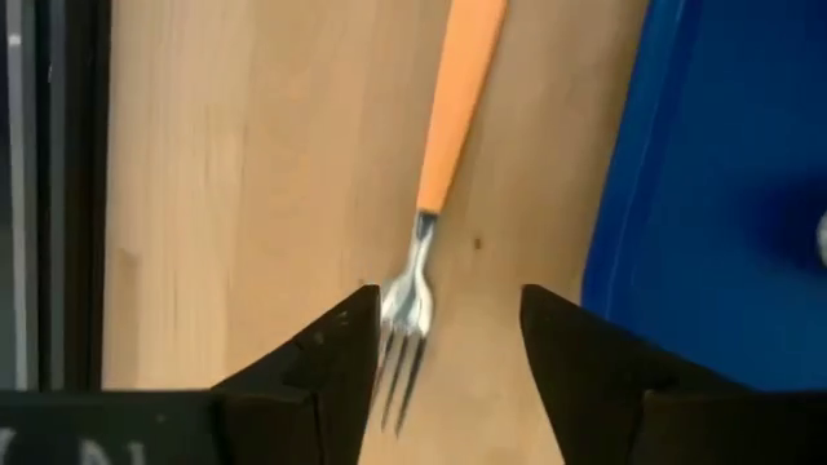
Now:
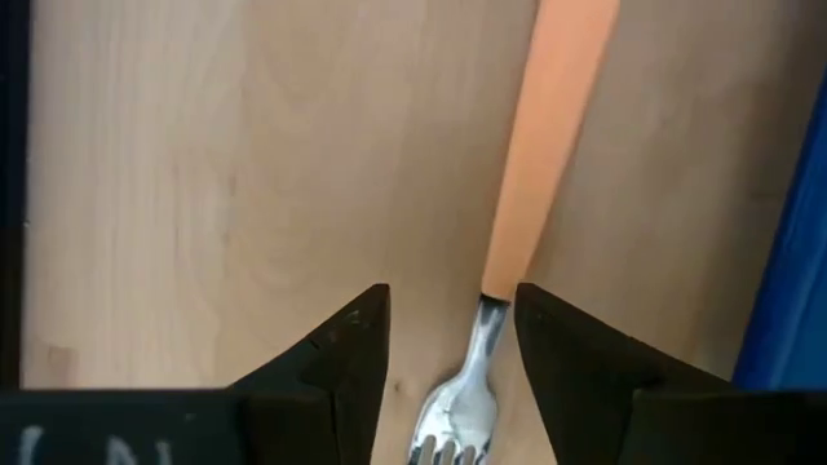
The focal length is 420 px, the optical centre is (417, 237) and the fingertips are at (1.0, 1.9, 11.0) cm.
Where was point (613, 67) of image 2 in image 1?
[507, 51]
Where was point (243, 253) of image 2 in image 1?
[254, 183]
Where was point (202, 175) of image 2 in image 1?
[225, 128]
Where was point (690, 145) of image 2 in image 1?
[565, 106]
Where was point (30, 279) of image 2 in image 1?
[110, 205]
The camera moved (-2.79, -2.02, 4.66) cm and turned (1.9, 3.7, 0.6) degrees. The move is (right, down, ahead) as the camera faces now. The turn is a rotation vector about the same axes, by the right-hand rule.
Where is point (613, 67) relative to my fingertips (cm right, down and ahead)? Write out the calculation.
Match in image 1: (507, 51)
Lens distortion: small
Without the rotation = (507, 51) rotated by (-1.9, -3.7, -0.6) degrees = (476, 69)
Disparity in x = 476 − 613 = -137 px
Pixels from centre = 476 − 417 = 59 px
Depth = (focal length × move right − pixels from centre × move ahead) / disparity = (420 × (-2.79) − 59 × 4.66) / (-137) = (-1171.8 − 274.94) / (-137) = -1446.74 / (-137) = 10.6 cm
Right of the camera = (x − centre x) × depth / focal length = (613 − 417) × 10.6 / 420 = 4.9 cm
Down from the camera = (y − centre y) × depth / focal length = (67 − 237) × 10.6 / 420 = -4.3 cm
From the fingertips = (right, down, depth) − fingertips = (4.9, -4.3, 10.6) − (1.0, 1.9, 11.0) = (3.9, -6.2, -0.4) cm
Between the fingers? no
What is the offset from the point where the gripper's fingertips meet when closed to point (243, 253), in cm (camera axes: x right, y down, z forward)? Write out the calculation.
Match in image 1: (254, 183)
Lens distortion: small
Without the rotation = (254, 183) rotated by (-1.9, -3.7, -0.6) degrees = (222, 198)
Disparity in y = 198 − 253 = -55 px
Pixels from centre = 198 − 237 = -39 px
Depth = (focal length × move down − pixels from centre × move ahead) / disparity = (420 × (-2.02) − (-39) × 4.66) / (-55) = (-848.4 − (-181.74)) / (-55) = -666.66 / (-55) = 12.1 cm
Right of the camera = (x − centre x) × depth / focal length = (243 − 417) × 12.1 / 420 = -5.0 cm
Down from the camera = (y − centre y) × depth / focal length = (253 − 237) × 12.1 / 420 = 0.5 cm
From the fingertips = (right, down, depth) − fingertips = (-5.0, 0.5, 12.1) − (1.0, 1.9, 11.0) = (-6.0, -1.4, 1.1) cm
Between the fingers? no
